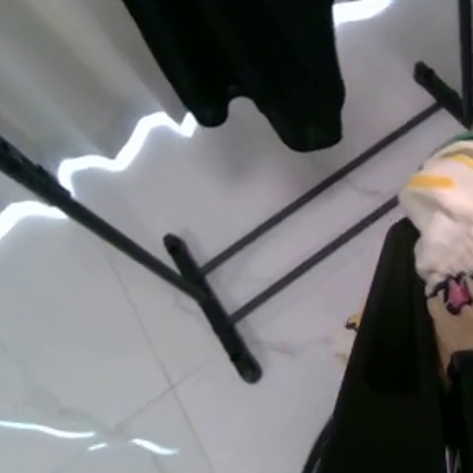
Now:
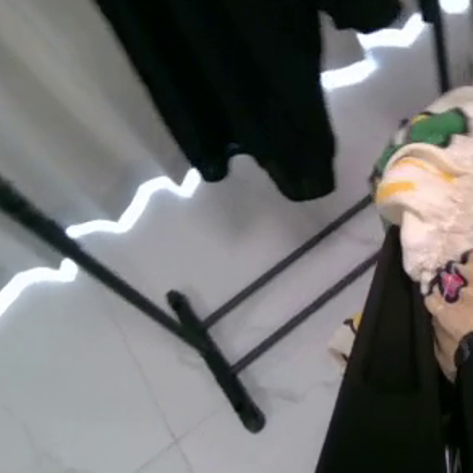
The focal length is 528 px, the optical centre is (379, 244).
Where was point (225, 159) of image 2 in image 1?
[225, 103]
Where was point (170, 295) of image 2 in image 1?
[167, 239]
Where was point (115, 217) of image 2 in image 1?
[111, 154]
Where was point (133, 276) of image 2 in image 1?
[129, 216]
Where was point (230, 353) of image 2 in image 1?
[228, 302]
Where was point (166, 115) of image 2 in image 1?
[161, 52]
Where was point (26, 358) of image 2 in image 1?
[21, 296]
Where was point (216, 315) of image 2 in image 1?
[214, 262]
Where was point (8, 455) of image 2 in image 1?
[5, 392]
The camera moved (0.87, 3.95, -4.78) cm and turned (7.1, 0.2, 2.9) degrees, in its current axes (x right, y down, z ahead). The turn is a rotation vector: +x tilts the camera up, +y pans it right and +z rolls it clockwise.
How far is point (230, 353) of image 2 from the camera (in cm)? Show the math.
Match in image 1: (228, 302)
Lens distortion: small
Corrected for the turn = (228, 302) rotated by (-7.1, -0.2, -2.9) degrees = (227, 377)
Shift in y = 377 - 353 = 24 px
Pixels from centre = 377 - 244 = 133 px
Depth = (focal length * move down - pixels from centre * move ahead) / shift = (528 * 3.95 - 133 * (-4.78)) / 24 = (2085.6 - (-635.74)) / 24 = 2721.34 / 24 = 113.4 cm
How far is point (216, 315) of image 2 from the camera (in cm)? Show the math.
Match in image 1: (214, 262)
Lens distortion: small
Corrected for the turn = (214, 262) rotated by (-7.1, -0.2, -2.9) degrees = (213, 337)
Shift in y = 337 - 315 = 22 px
Pixels from centre = 337 - 244 = 93 px
Depth = (focal length * move down - pixels from centre * move ahead) / shift = (528 * 3.95 - 93 * (-4.78)) / 22 = (2085.6 - (-444.54)) / 22 = 2530.14 / 22 = 115.0 cm
